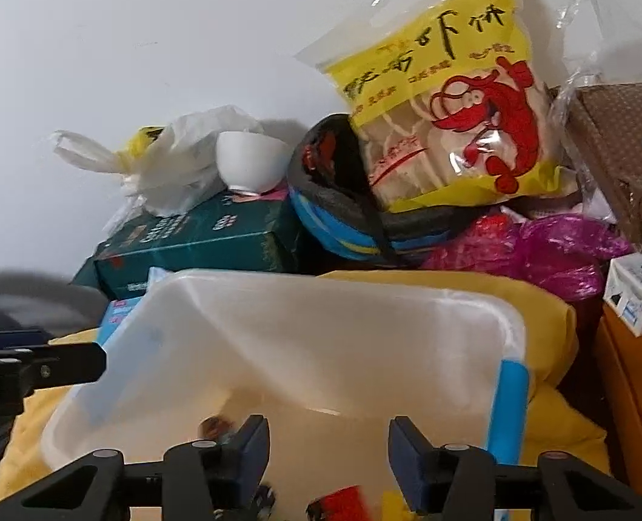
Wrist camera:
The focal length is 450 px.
Find the depth of the white bowl located at (250, 159). 519 mm
How far is the yellow brick located at (396, 520) from where the picture was taken? 258 mm
What is the distance between the yellow snack bag located at (456, 108) and the white bowl located at (250, 159), measured point to point? 242 mm
Work out how far the yellow brick located at (396, 520) is from the white plastic bin located at (311, 332). 144 mm
